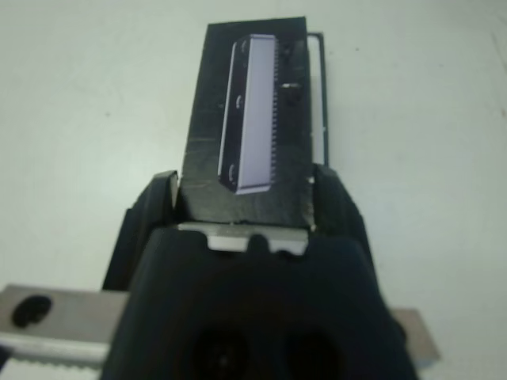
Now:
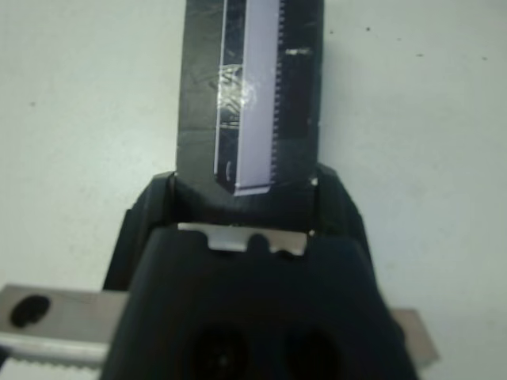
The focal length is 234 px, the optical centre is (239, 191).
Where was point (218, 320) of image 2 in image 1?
on the gripper
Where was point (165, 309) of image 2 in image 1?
on the gripper
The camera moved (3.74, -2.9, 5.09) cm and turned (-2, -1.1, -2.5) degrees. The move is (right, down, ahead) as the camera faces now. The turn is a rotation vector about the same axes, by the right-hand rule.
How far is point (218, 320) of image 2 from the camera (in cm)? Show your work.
In image 1: it moves with the camera, so can't triangulate
Depth ≈ 4.2 cm
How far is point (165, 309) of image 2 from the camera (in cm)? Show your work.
In image 1: it moves with the camera, so can't triangulate
Depth ≈ 4.3 cm
